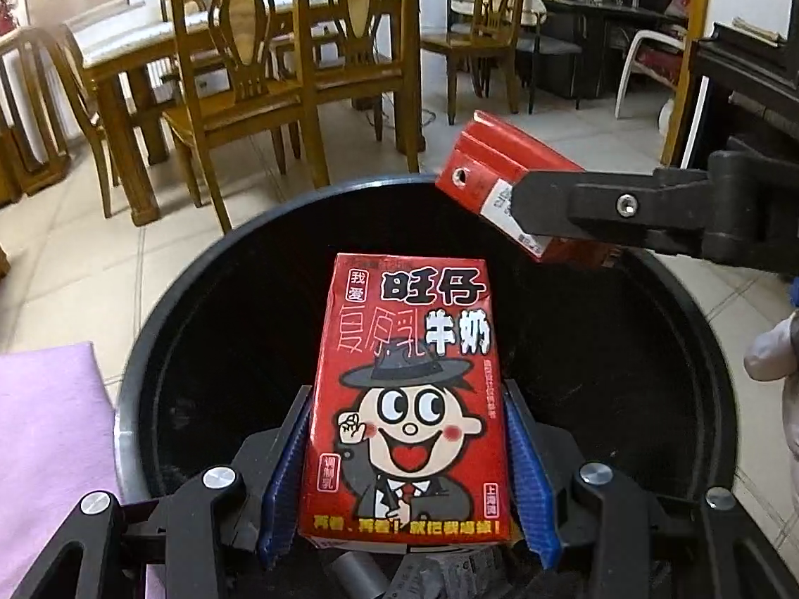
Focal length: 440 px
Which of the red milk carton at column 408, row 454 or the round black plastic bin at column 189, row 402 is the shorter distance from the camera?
The red milk carton, it seems.
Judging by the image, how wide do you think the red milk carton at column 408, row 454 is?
Looks like 0.045 metres.
